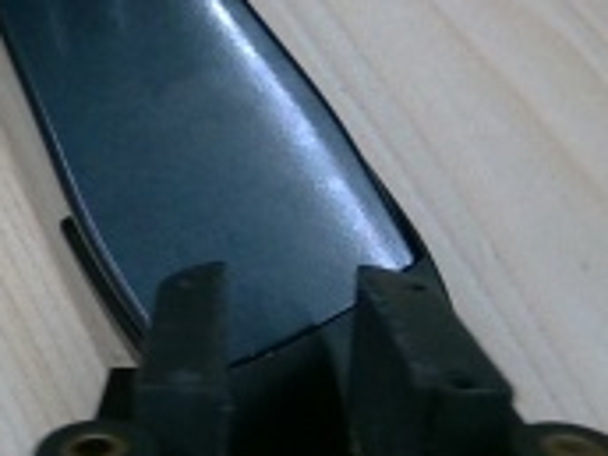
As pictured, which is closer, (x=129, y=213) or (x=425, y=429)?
(x=425, y=429)

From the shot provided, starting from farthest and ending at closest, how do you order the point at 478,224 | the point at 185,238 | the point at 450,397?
the point at 478,224
the point at 185,238
the point at 450,397

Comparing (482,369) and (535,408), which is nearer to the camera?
(482,369)

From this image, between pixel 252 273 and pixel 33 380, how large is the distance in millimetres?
41

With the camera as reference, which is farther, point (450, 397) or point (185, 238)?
point (185, 238)

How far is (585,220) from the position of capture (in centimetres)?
14.9

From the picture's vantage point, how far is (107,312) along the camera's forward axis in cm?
12.7

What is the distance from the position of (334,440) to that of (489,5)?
9.8 centimetres

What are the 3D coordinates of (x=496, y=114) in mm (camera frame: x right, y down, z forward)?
(37, -22, 156)

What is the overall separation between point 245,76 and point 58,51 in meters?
0.032

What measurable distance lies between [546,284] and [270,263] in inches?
2.12

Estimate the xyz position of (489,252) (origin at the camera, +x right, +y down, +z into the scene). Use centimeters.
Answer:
(3.3, 0.5, 14.4)

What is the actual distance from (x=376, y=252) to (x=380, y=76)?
0.047 meters

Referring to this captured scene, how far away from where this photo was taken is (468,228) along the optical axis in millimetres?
145

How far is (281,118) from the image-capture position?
0.426ft

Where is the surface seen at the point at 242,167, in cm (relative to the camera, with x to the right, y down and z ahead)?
(-1.0, -1.0, 12.6)

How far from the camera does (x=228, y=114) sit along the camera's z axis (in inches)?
5.08

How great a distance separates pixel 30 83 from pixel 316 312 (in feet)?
0.203

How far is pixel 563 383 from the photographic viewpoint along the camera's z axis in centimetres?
13.6

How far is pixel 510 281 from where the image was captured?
0.467 ft

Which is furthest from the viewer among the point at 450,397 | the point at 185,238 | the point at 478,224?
the point at 478,224

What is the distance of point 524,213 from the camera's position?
0.485 ft

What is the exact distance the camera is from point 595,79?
0.162 metres
